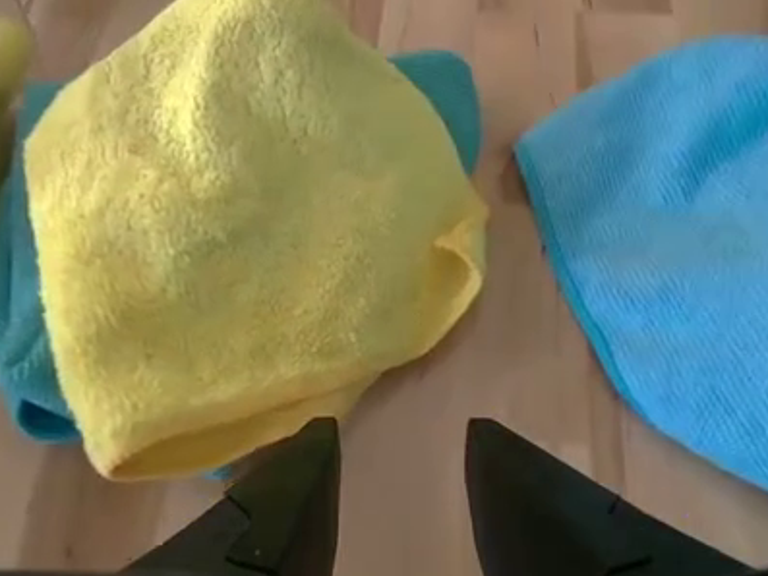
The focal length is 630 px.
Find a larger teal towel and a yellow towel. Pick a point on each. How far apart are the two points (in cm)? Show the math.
Larger teal towel: pixel (745, 178), depth ≈ 20.7 cm
Yellow towel: pixel (260, 209), depth ≈ 18.7 cm
Difference in the image plane ≈ 15.9 cm
Depth difference = 20.7 - 18.7 = 2.0 cm
Straight-line distance = √(difference in the image plane² + depth difference²) = √(15.9² + 2.0²) = 16.0 cm
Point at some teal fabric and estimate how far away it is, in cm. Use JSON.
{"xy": [436, 68], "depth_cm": 25.2}
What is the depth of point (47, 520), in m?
0.20
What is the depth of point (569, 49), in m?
0.28
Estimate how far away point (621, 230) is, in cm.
22.4
